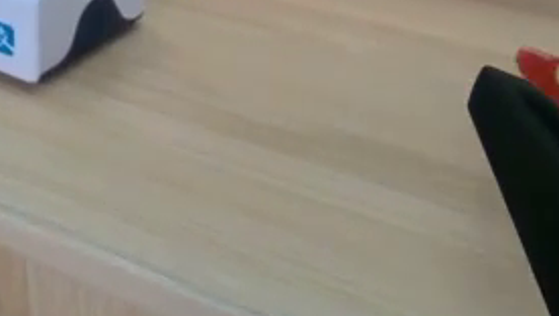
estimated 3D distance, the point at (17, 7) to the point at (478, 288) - 25.2 centimeters
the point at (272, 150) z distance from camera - 33.5 centimeters
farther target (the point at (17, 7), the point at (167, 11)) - the point at (167, 11)
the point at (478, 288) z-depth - 28.1 centimeters
